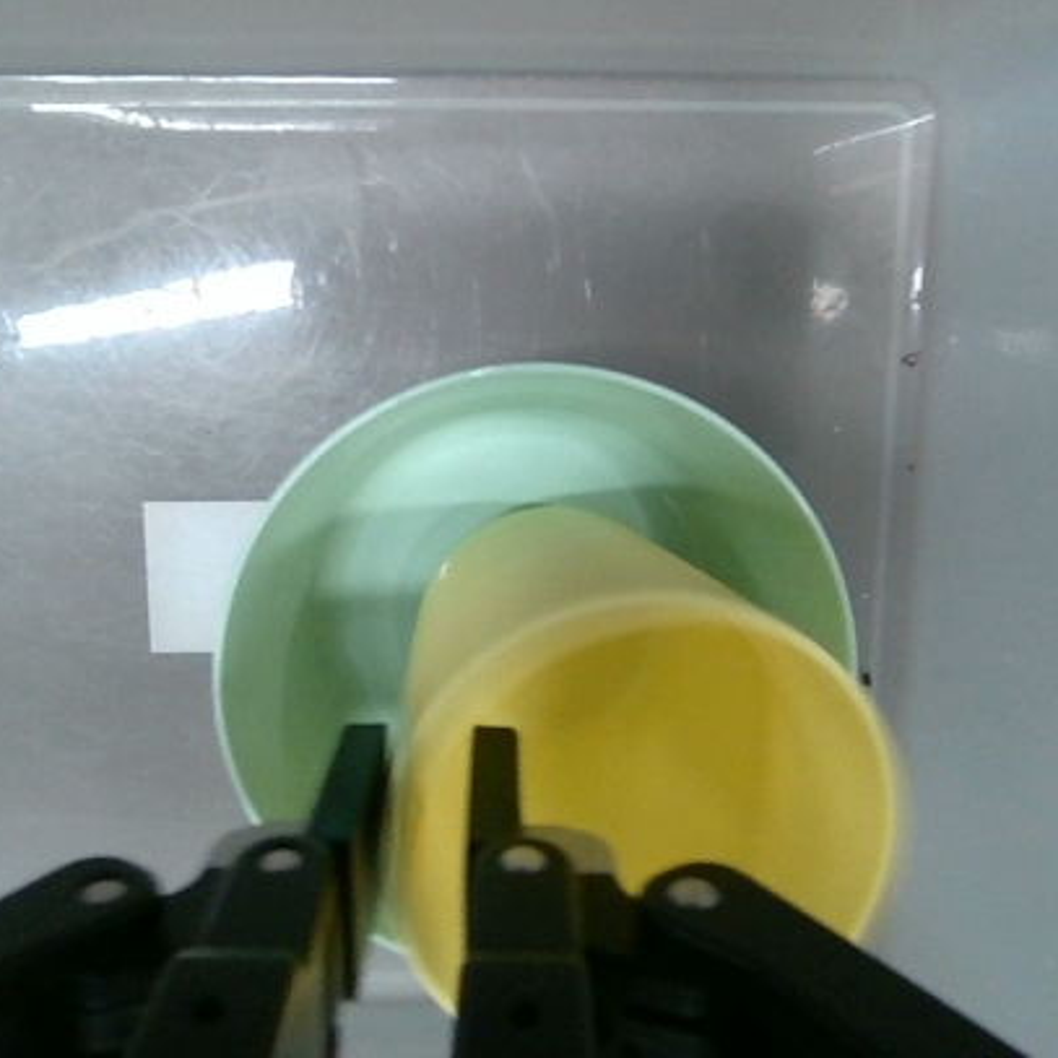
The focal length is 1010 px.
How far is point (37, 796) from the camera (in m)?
0.232
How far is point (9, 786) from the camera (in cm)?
23.2
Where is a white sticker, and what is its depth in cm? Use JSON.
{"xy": [175, 575], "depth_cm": 22.6}
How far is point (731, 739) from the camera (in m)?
0.182
